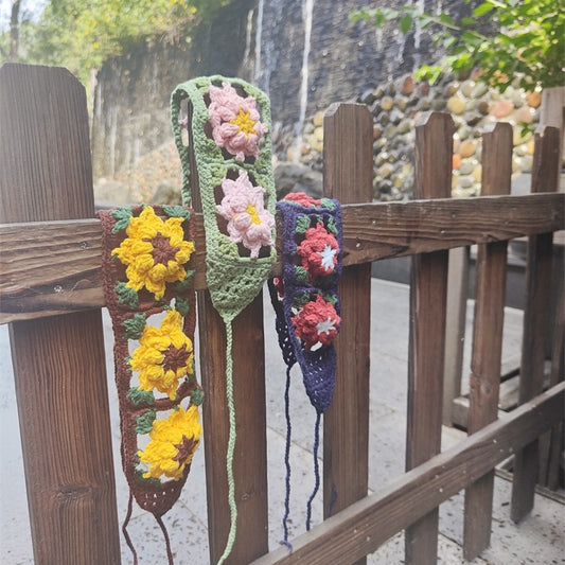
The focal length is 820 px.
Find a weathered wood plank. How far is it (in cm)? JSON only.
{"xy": [243, 416], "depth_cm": 82.8}
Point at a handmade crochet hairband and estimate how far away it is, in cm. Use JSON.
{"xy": [307, 311], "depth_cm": 80.9}
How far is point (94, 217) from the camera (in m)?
0.699
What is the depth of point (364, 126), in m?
0.892
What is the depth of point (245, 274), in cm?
75.9
